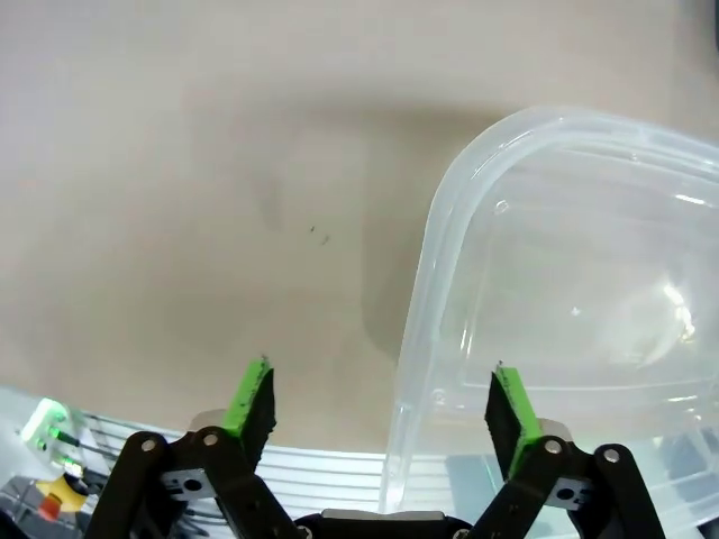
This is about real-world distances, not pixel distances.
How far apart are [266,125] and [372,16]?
6.9 centimetres

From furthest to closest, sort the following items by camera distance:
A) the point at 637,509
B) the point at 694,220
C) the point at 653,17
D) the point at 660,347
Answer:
the point at 660,347, the point at 694,220, the point at 653,17, the point at 637,509

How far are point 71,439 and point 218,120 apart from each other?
531 mm

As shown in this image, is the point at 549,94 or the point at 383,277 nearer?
the point at 549,94

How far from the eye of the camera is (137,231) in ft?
0.650

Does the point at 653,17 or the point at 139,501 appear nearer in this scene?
the point at 139,501

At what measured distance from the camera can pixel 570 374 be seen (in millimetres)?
231

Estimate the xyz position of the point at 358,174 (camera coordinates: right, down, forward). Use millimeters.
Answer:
(0, -47, 185)

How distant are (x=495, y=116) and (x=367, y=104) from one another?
0.194 feet

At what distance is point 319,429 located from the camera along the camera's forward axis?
252 millimetres

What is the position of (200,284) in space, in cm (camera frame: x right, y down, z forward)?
(-8.6, 0.5, 21.0)

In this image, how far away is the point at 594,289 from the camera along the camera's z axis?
0.206 meters

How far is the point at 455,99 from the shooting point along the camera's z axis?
16.9 centimetres

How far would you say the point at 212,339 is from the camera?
22.5 centimetres

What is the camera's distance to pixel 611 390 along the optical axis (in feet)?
0.778

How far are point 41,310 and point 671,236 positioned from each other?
41.1 centimetres

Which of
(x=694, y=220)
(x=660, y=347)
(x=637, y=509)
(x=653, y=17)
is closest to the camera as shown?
(x=637, y=509)

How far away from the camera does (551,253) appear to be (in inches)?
7.80

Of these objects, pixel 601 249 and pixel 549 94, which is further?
pixel 601 249

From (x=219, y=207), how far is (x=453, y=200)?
0.114 metres

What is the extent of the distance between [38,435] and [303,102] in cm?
55.2

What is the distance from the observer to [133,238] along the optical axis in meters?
0.200

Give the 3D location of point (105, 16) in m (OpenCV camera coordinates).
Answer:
(-0.131, -0.134, 0.149)
